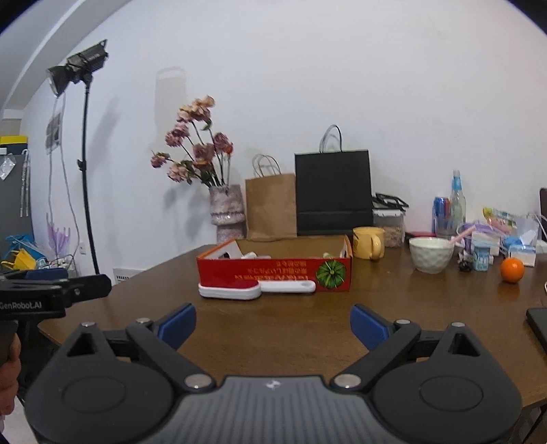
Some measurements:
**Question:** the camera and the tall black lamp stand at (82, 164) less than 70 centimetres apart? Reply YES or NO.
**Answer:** NO.

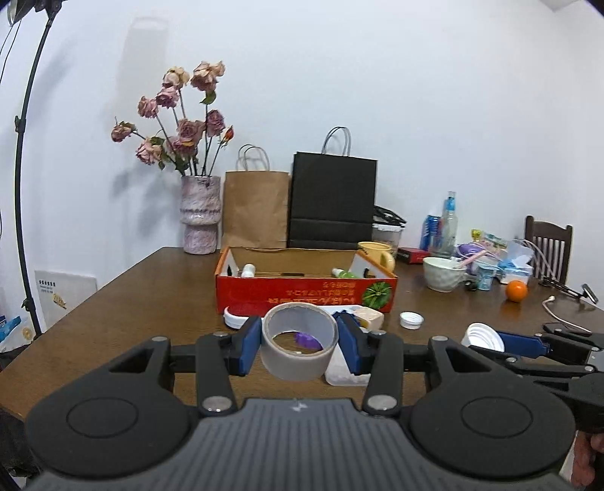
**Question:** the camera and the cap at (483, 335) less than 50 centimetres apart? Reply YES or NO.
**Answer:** YES.

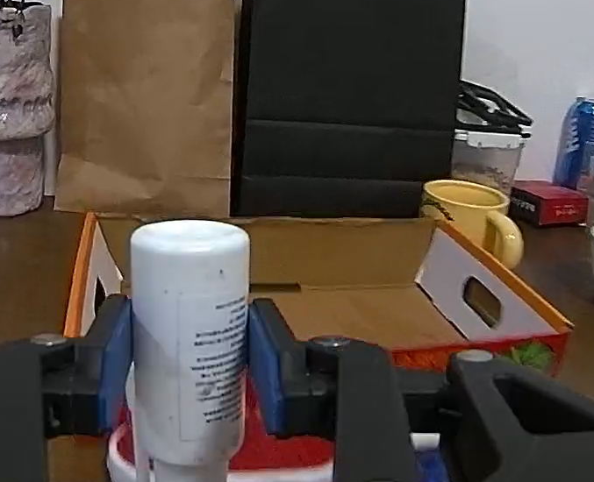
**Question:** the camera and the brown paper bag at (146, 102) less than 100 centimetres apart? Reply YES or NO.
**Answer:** YES.

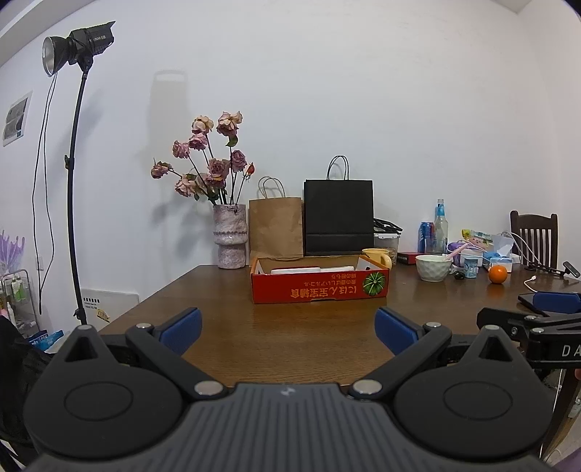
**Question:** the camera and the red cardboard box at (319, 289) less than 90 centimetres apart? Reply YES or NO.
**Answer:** YES.

